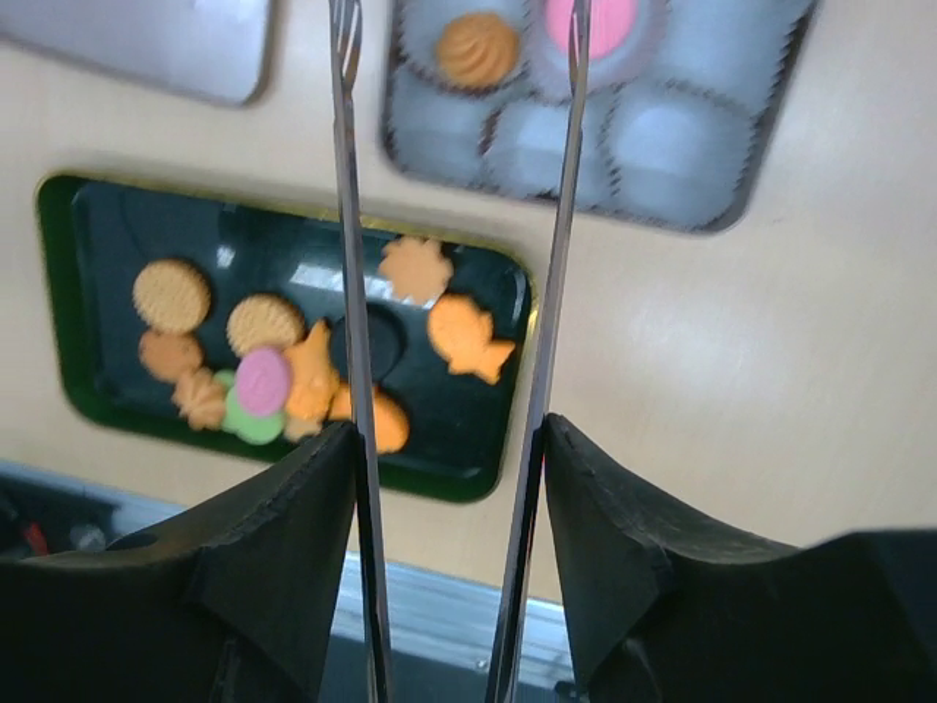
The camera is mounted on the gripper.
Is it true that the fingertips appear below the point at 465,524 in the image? no
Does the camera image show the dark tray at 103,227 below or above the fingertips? above
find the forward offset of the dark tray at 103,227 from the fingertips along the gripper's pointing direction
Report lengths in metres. ~0.223 metres
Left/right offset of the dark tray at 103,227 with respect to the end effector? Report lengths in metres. left 0.233 metres
